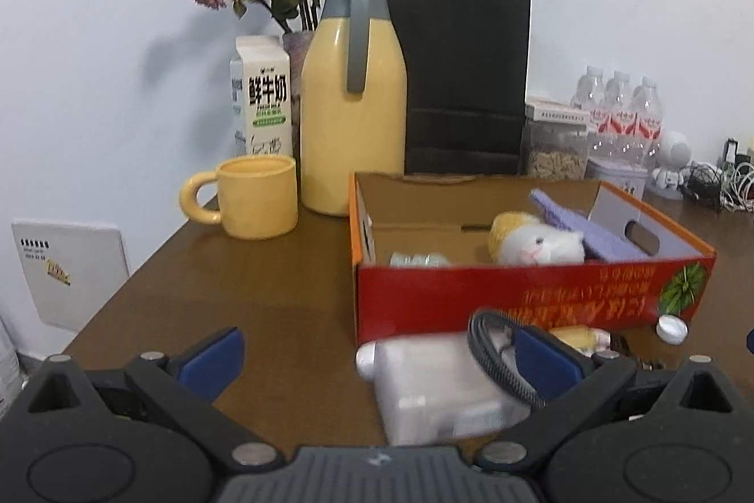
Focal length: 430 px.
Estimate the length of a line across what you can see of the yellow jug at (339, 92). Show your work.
True span ≈ 13.1 cm
Edge pixels: (301, 92), (406, 92)
Span in the image = 406 - 301 = 105 px
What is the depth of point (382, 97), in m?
0.49
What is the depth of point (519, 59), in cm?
58.4
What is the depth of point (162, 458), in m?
0.05
